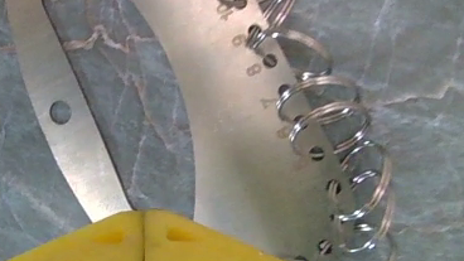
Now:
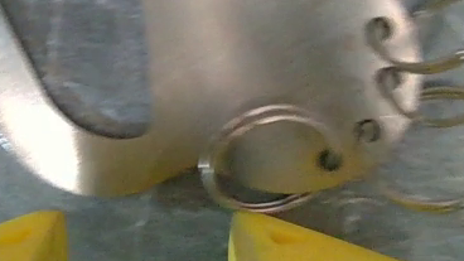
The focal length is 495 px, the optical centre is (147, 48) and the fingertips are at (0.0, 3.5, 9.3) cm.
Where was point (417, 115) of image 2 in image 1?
[351, 241]
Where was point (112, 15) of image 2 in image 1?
[175, 157]
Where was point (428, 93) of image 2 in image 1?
[357, 228]
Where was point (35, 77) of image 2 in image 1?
[121, 189]
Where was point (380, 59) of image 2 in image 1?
[332, 205]
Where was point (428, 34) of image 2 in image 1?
[360, 193]
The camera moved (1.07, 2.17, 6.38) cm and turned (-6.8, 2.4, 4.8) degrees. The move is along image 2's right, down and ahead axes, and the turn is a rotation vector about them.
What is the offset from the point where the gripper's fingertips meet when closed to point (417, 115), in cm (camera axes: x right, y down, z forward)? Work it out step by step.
Same point in image 1: (351, 241)
Lens distortion: small
Without the rotation = (351, 241) rotated by (6.8, -2.4, -4.8) degrees = (333, 158)
Parallax in x = 333 - 417 = -84 px
Pixels from centre = 333 - 147 = 186 px
Depth = (focal length · move right - pixels from centre · move ahead) / parallax = (495 · 1.07 - 186 · 6.38) / (-84) = (529.65 - 1186.68) / (-84) = -657.03 / (-84) = 7.8 cm
Right of the camera = (x - centre x) · depth / focal length = (417 - 147) · 7.8 / 495 = 4.3 cm
Down from the camera = (y - centre y) · depth / focal length = (115 - 48) · 7.8 / 495 = 1.1 cm
Offset = (right, down, depth) - fingertips = (4.3, 1.1, 7.8) - (0.0, 3.5, 9.3) = (4.3, -2.4, -1.5) cm
Between the fingers? no
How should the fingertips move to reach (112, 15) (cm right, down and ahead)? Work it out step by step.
Same point in image 1: (175, 157)
Lens distortion: small
Without the rotation = (175, 157) rotated by (6.8, -2.4, -4.8) degrees = (160, 95)
Parallax in y = 95 - 15 = 80 px
Pixels from centre = 95 - 48 = 47 px
Depth = (focal length · move down - pixels from centre · move ahead) / parallax = (495 · 2.17 - 47 · 6.38) / 80 = (1074.15 - 299.86) / 80 = 774.29 / 80 = 9.7 cm
Right of the camera = (x - centre x) · depth / focal length = (112 - 147) · 9.7 / 495 = -0.7 cm
Down from the camera = (y - centre y) · depth / focal length = (15 - 48) · 9.7 / 495 = -0.6 cm
Offset = (right, down, depth) - fingertips = (-0.7, -0.6, 9.7) - (0.0, 3.5, 9.3) = (-0.7, -4.1, 0.4) cm
Between the fingers? no
